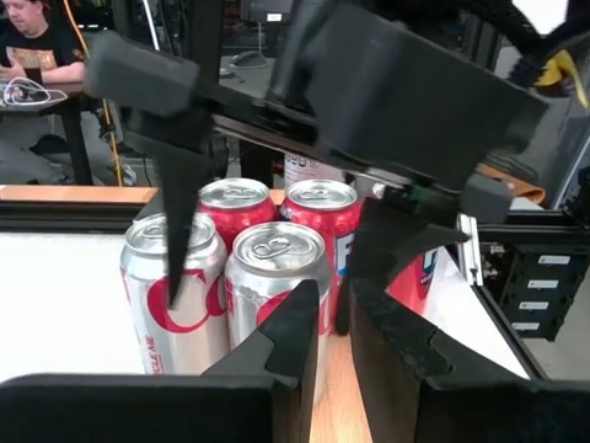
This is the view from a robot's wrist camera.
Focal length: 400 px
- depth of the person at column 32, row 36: 81.6 in
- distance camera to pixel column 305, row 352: 2.6 in
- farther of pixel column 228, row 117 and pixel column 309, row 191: pixel column 309, row 191
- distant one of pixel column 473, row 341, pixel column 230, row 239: pixel column 473, row 341
